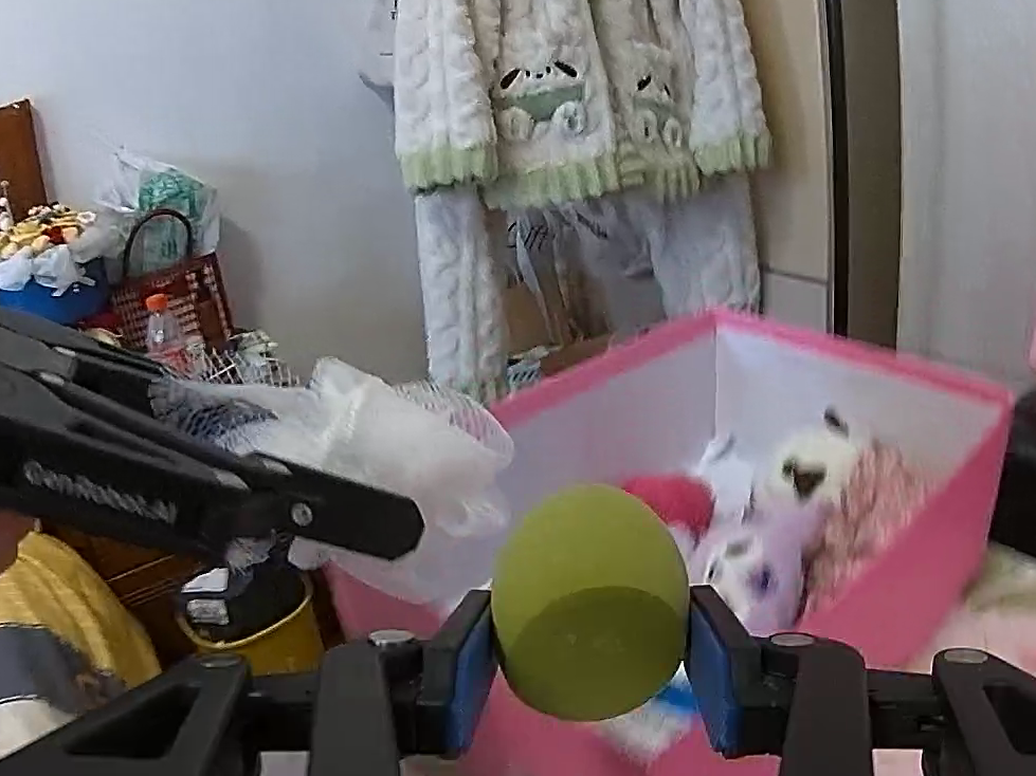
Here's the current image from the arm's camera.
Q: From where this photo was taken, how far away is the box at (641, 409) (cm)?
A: About 47.0 cm
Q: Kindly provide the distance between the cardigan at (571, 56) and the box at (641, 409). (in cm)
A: About 68.8 cm
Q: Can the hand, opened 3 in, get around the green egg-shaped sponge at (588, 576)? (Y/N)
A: Y
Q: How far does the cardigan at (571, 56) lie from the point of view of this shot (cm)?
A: About 95.7 cm
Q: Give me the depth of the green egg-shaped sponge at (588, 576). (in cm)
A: About 12.5 cm
